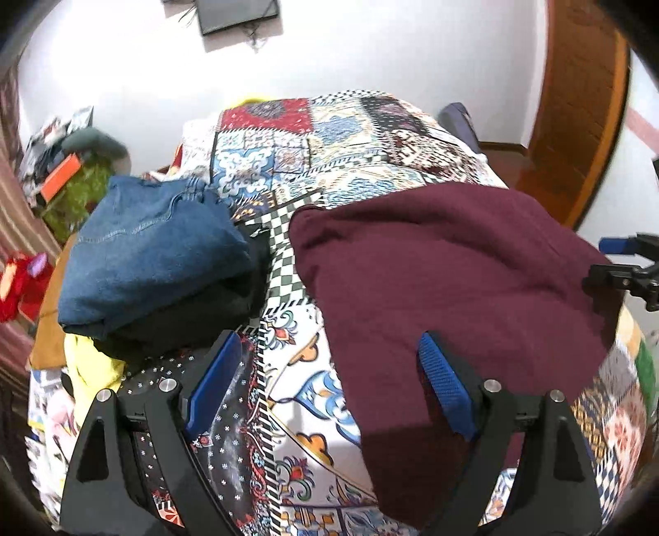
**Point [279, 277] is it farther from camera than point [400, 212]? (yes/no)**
yes

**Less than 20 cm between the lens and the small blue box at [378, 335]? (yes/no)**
No small blue box in view, so I can't say.

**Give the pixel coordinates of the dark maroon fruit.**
I can't see the dark maroon fruit here.

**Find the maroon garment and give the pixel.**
[453, 280]

